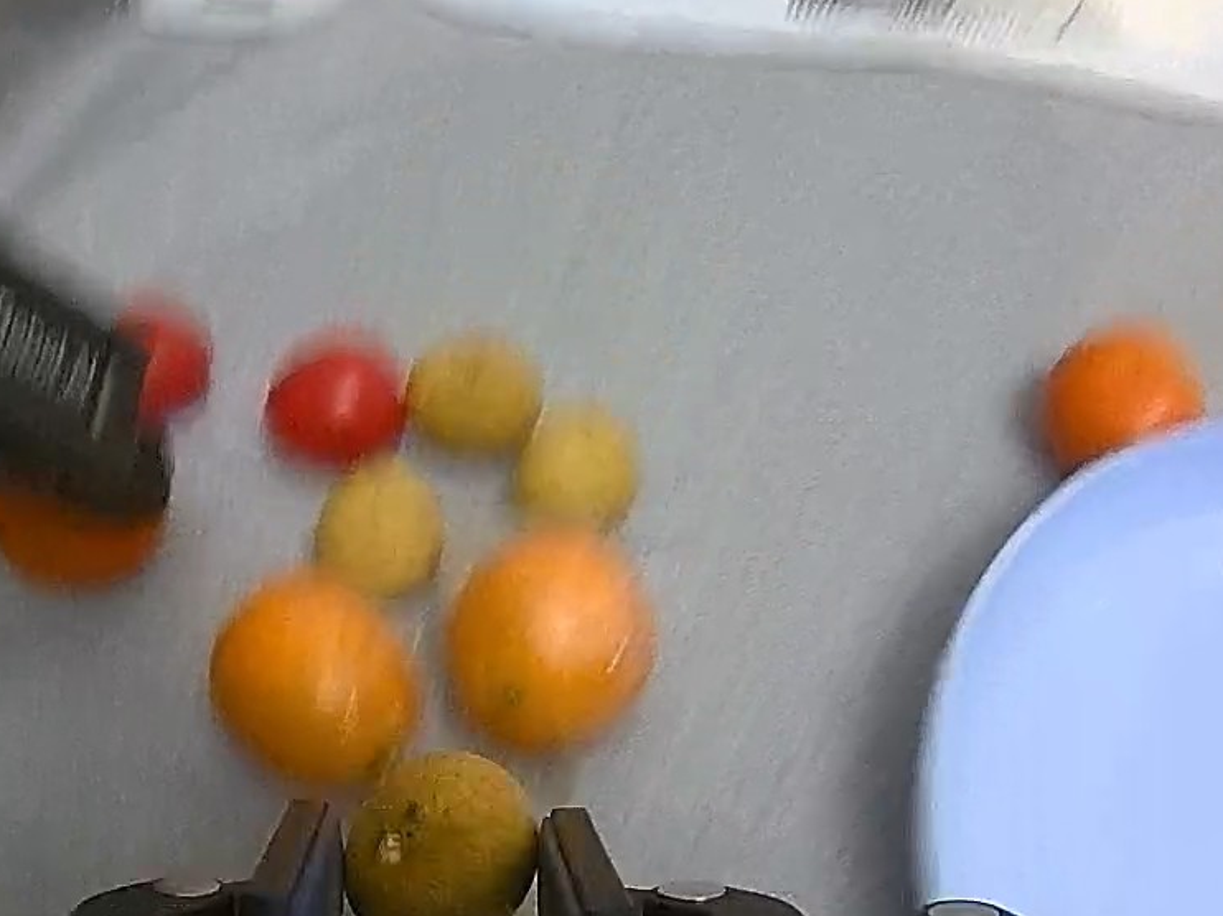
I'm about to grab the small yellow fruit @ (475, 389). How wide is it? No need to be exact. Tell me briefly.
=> Something like 3 cm.
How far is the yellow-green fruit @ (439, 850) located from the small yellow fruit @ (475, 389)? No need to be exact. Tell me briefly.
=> I'd say 15 cm.
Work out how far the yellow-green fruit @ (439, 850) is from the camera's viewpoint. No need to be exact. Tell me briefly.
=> Roughly 13 cm from the viewpoint.
